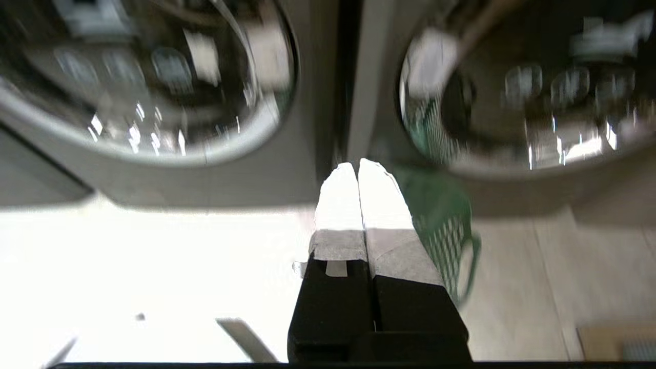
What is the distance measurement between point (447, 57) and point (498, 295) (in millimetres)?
687

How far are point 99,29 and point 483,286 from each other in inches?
38.81

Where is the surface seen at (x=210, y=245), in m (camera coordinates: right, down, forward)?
(-0.340, 0.178, 0.964)

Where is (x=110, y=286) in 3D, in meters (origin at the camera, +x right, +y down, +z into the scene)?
(-0.595, 0.281, 0.908)

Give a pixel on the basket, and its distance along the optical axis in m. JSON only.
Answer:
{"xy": [443, 226], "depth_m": 0.799}

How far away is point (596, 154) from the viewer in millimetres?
679

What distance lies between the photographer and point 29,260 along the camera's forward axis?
0.939 metres

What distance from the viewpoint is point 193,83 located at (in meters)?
0.568

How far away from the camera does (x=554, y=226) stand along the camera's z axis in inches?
38.62

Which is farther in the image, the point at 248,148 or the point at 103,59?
the point at 248,148

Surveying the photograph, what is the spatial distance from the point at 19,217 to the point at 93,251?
0.272 m

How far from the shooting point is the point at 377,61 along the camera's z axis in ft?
1.663

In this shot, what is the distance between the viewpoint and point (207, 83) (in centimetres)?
57.1

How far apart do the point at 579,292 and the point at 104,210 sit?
1.371 metres

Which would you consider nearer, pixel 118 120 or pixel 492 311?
pixel 118 120

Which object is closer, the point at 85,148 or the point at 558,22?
the point at 558,22

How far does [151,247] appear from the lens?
0.960 m

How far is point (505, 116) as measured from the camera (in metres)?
0.584
